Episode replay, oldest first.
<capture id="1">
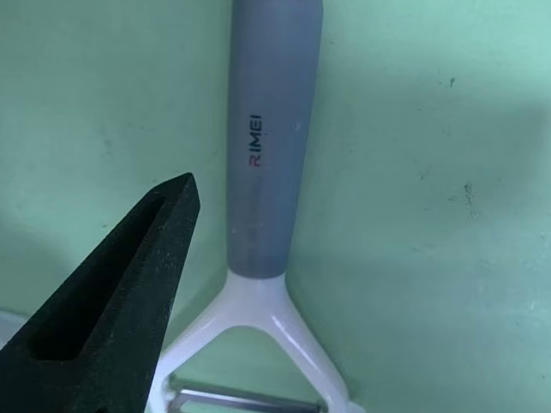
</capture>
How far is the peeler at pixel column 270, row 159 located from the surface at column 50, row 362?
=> 8.6 centimetres
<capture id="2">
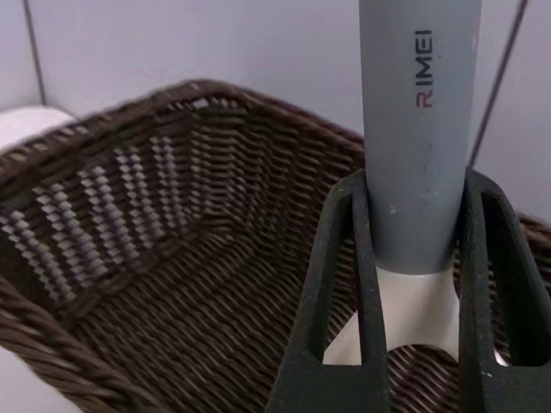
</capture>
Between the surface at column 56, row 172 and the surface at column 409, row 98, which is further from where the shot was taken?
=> the surface at column 56, row 172
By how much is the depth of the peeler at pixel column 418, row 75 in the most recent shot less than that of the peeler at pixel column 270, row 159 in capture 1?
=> 4.3 centimetres
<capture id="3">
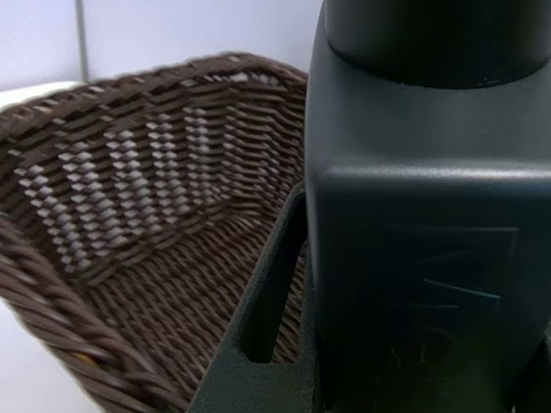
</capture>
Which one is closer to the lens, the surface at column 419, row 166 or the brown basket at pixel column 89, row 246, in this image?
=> the surface at column 419, row 166
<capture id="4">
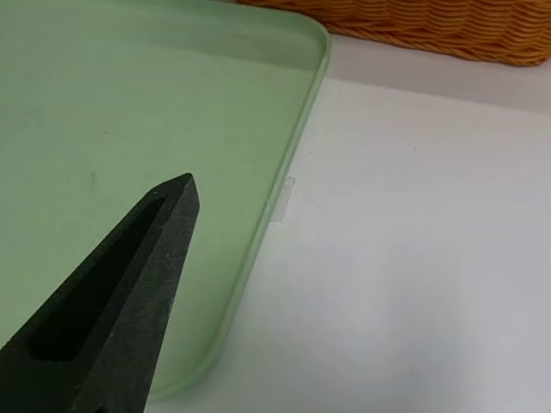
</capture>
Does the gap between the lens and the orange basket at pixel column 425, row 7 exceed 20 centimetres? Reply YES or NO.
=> YES
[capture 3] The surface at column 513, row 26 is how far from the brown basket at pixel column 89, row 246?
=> 30.4 centimetres
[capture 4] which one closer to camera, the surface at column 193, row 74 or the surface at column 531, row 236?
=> the surface at column 531, row 236
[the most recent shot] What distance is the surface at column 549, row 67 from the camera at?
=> 36.0 centimetres
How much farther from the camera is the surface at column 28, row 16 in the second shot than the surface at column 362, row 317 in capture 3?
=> 42.4 centimetres
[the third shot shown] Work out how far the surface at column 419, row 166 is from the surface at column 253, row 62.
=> 31.5 centimetres
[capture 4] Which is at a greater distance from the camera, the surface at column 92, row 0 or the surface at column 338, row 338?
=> the surface at column 92, row 0
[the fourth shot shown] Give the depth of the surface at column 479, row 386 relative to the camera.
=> 23.9 centimetres
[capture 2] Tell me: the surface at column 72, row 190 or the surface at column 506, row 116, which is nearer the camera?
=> the surface at column 506, row 116
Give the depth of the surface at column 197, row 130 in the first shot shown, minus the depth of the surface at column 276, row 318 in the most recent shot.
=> -9.2 centimetres
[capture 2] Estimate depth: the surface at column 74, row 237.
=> 34.9 centimetres
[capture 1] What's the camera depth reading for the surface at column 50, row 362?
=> 8.1 centimetres
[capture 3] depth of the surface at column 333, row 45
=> 7.9 centimetres
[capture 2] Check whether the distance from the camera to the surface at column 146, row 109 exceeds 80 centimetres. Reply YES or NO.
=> NO
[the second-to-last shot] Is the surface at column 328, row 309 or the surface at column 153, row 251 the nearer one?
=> the surface at column 328, row 309
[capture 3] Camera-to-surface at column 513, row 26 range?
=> 6.5 centimetres
